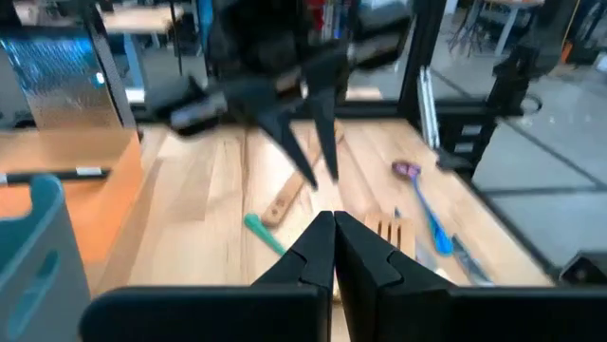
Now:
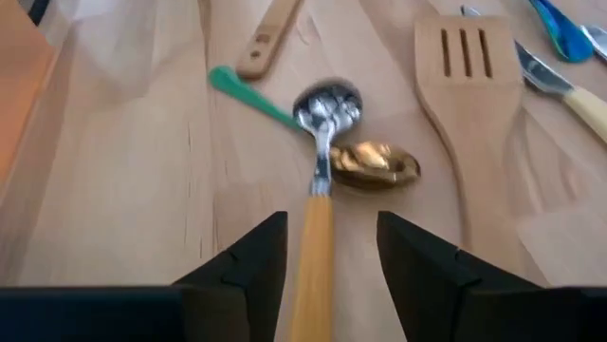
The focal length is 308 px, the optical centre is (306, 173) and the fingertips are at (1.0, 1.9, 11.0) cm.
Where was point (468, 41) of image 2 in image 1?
[391, 230]
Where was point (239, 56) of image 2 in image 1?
[264, 211]
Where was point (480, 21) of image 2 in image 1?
[401, 220]
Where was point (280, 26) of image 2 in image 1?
[290, 197]
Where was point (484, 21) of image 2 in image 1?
[403, 220]
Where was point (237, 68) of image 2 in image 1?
[262, 218]
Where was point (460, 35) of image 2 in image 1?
[388, 226]
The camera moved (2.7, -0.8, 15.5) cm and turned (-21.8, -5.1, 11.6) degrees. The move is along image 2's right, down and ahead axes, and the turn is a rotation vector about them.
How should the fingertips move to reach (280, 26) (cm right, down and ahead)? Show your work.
Same point in image 1: (290, 197)
Lens distortion: small
With the camera's turn undone = (290, 197) rotated by (21.8, 5.1, -11.6) degrees = (311, 78)
Parallax in y = 78 − 26 = 52 px
Pixels from centre = 78 − 173 = -95 px
Depth = (focal length × move down − pixels from centre × move ahead) ÷ parallax = (308 × (-0.8) − (-95) × 15.5) ÷ 52 = (-246.4 − (-1472.5)) ÷ 52 = 1226.1 ÷ 52 = 23.6 cm
Right of the camera = (x − centre x) × depth ÷ focal length = (280 − 306) × 23.6 ÷ 308 = -2.0 cm
Down from the camera = (y − centre y) × depth ÷ focal length = (26 − 173) × 23.6 ÷ 308 = -11.3 cm
Offset = (right, down, depth) − fingertips = (-2.0, -11.3, 23.6) − (1.0, 1.9, 11.0) = (-3.0, -13.2, 12.6) cm
Would the fingertips close on that exact spot? no
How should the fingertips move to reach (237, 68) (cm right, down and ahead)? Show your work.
Same point in image 1: (262, 218)
Lens distortion: small
With the camera's turn undone = (262, 218) rotated by (21.8, 5.1, -11.6) degrees = (287, 105)
Parallax in x = 287 − 237 = 50 px
Pixels from centre = 287 − 306 = -19 px
Depth = (focal length × move right − pixels from centre × move ahead) ÷ parallax = (308 × 2.7 − (-19) × 15.5) ÷ 50 = (831.6 − (-294.5)) ÷ 50 = 1126.1 ÷ 50 = 22.5 cm
Right of the camera = (x − centre x) × depth ÷ focal length = (237 − 306) × 22.5 ÷ 308 = -5.0 cm
Down from the camera = (y − centre y) × depth ÷ focal length = (68 − 173) × 22.5 ÷ 308 = -7.7 cm
Offset = (right, down, depth) − fingertips = (-5.0, -7.7, 22.5) − (1.0, 1.9, 11.0) = (-6.0, -9.6, 11.5) cm
Would the fingertips close on that exact spot? no
